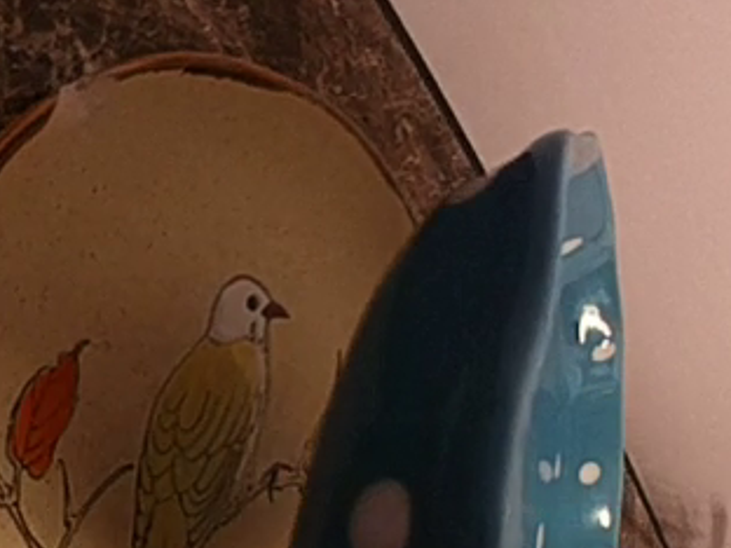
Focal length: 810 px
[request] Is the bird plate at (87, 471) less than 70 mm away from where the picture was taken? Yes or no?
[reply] No.
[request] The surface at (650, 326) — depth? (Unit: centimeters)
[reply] Around 46.1 cm.
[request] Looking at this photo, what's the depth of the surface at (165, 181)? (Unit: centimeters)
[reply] Around 16.6 cm.
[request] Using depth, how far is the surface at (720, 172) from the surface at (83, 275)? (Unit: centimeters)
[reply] Around 28.8 cm.
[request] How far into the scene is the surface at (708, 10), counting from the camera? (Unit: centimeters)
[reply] Around 27.0 cm.
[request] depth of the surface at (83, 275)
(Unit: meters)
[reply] Around 0.152 m.
